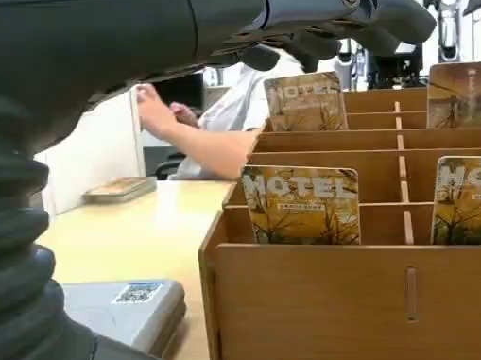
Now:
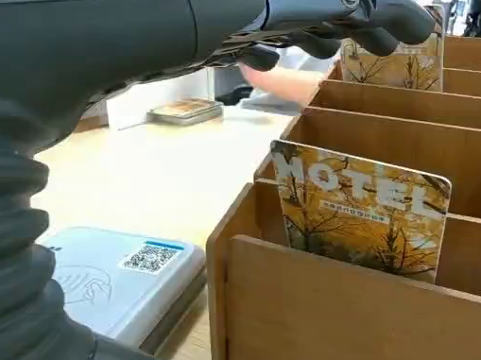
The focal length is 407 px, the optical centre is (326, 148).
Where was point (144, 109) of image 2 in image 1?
[79, 192]
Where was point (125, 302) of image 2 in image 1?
[128, 324]
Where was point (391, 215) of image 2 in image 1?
[325, 203]
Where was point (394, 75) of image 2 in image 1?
[312, 122]
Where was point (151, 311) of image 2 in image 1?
[151, 327]
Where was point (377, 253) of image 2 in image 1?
[320, 235]
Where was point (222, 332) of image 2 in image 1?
[215, 327]
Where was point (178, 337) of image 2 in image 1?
[171, 352]
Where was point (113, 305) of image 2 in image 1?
[119, 327]
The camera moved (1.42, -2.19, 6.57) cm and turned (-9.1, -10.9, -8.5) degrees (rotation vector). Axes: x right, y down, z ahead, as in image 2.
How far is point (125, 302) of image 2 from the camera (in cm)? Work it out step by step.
Same point in image 1: (128, 324)
Lens distortion: small
Corrected for the turn = (128, 324) rotated by (9.1, 10.9, 8.5) degrees = (207, 221)
Shift in x = 207 - 125 = 82 px
Pixels from centre = 207 - 326 = -119 px
Depth = (focal length × move right - pixels from centre × move ahead) / shift = (407 × 1.42 - (-119) × 6.57) / 82 = (577.94 - (-781.83)) / 82 = 1359.77 / 82 = 16.6 cm
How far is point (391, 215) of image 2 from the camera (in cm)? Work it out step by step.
Same point in image 1: (325, 203)
Lens distortion: small
Corrected for the turn = (325, 203) rotated by (9.1, 10.9, 8.5) degrees = (399, 143)
Shift in y = 143 - 215 = -72 px
Pixels from centre = 143 - 148 = -5 px
Depth = (focal length × move down - pixels from centre × move ahead) / shift = (407 × (-2.19) - (-5) × 6.57) / (-72) = (-891.33 - (-32.85)) / (-72) = -858.48 / (-72) = 11.9 cm
